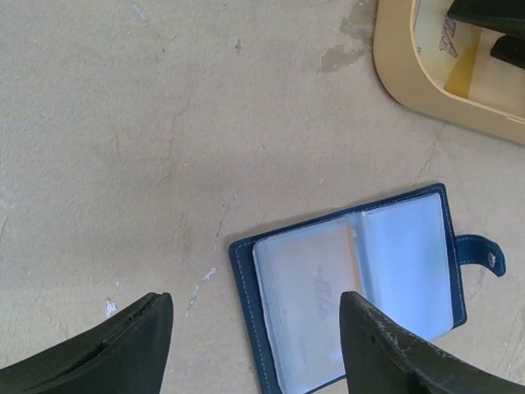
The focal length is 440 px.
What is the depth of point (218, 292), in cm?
24.3
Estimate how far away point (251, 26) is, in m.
0.243
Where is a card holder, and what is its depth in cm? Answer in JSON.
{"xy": [382, 249], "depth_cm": 27.1}
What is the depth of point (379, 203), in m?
0.275
